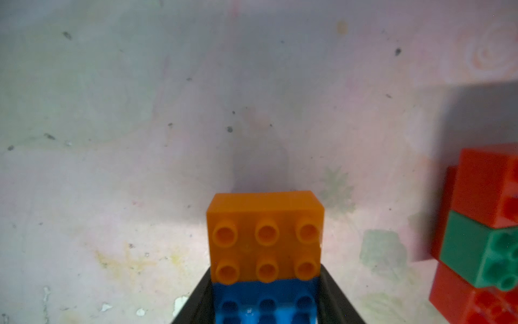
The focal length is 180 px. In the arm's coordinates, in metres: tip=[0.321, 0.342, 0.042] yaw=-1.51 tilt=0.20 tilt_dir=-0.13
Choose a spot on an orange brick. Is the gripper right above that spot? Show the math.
Orange brick: pixel (265, 228)
Spot straight below the gripper: (262, 271)
Gap right in the picture ≈ 0.001 m
Gap up in the picture ≈ 0.034 m
Picture right, in the arm's axes = (cos(yaw), sin(yaw)) = (cos(-1.51), sin(-1.51)) = (0.061, -0.998)
Picture up, in the arm's axes = (-sin(yaw), cos(yaw)) = (0.998, 0.061)
Move = gap right · picture right + gap up · picture up = 0.001 · (0.061, -0.998) + 0.034 · (0.998, 0.061) = (0.034, 0.001) m
New position = tip + move = (0.321, 0.342) + (0.034, 0.001) = (0.355, 0.343) m
Length of the move = √(0.034² + 0.001²) = 0.034 m
Lined up (within 0.02 m)? 0.034 ≥ 0.02, so no
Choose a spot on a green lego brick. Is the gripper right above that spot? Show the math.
Green lego brick: pixel (466, 247)
Spot straight below the gripper: (262, 271)
Gap right in the picture ≈ 0.105 m
Gap up in the picture ≈ 0.013 m
Picture right, in the arm's axes = (cos(yaw), sin(yaw)) = (cos(-1.51), sin(-1.51)) = (0.061, -0.998)
Picture up, in the arm's axes = (-sin(yaw), cos(yaw)) = (0.998, 0.061)
Move = gap right · picture right + gap up · picture up = 0.105 · (0.061, -0.998) + 0.013 · (0.998, 0.061) = (0.019, -0.104) m
New position = tip + move = (0.321, 0.342) + (0.019, -0.104) = (0.340, 0.238) m
Length of the move = √(0.019² + (-0.104)²) = 0.106 m
Lined up (within 0.02 m)? 0.106 ≥ 0.02, so no
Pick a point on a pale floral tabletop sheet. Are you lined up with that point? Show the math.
Pale floral tabletop sheet: pixel (166, 103)
Spot straight below the gripper: (262, 271)
Gap right in the picture ≈ -0.049 m
Gap up in the picture ≈ 0.079 m
Picture right, in the arm's axes = (cos(yaw), sin(yaw)) = (cos(-1.51), sin(-1.51)) = (0.061, -0.998)
Picture up, in the arm's axes = (-sin(yaw), cos(yaw)) = (0.998, 0.061)
Move = gap right · picture right + gap up · picture up = -0.049 · (0.061, -0.998) + 0.079 · (0.998, 0.061) = (0.076, 0.054) m
New position = tip + move = (0.321, 0.342) + (0.076, 0.054) = (0.397, 0.396) m
Length of the move = √(0.076² + 0.054²) = 0.093 m
Lined up (within 0.02 m)? 0.093 ≥ 0.02, so no
